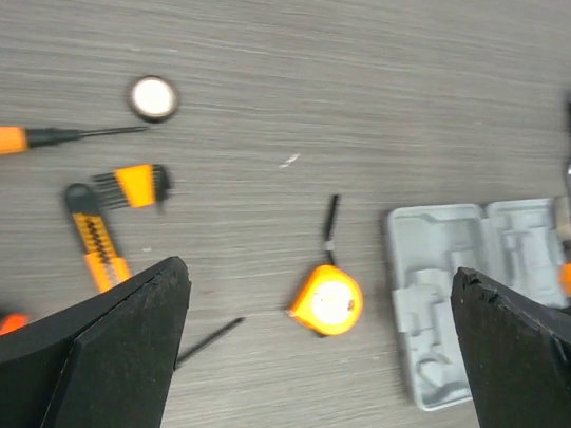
[request] how far till the fingertips are even with the case at x=495, y=240
Report lengths in meters.
[reply] 0.237
[request] Is the tape measure at x=327, y=306 beyond where the jaws end up after a 0.2 m advance along their pointing direction?
[reply] No.
[request] Is the target, the case at x=495, y=240, left or right of where the fingers are?
[reply] right
